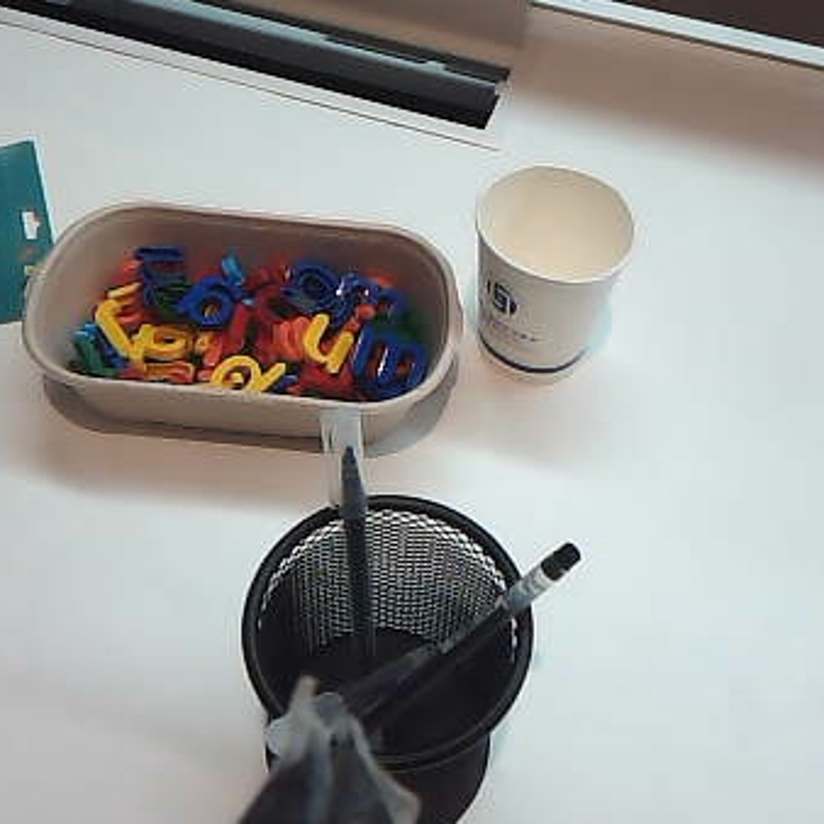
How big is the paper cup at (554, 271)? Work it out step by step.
Actual size ≈ 9.5 cm
Opposite edges: (554, 169), (554, 371)
Size in pixels = 371 - 169 = 202 px
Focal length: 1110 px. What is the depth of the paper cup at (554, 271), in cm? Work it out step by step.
Depth = focal length · actual size / size in pixels = 1110 · 9.5 / 202 = 52.2 cm
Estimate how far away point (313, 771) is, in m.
0.088
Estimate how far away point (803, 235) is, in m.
0.620
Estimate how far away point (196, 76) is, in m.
0.676
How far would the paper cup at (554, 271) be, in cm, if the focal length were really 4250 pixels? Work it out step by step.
Depth = focal length · actual size / size in pixels = 4250 · 9.5 / 202 = 199.9 cm
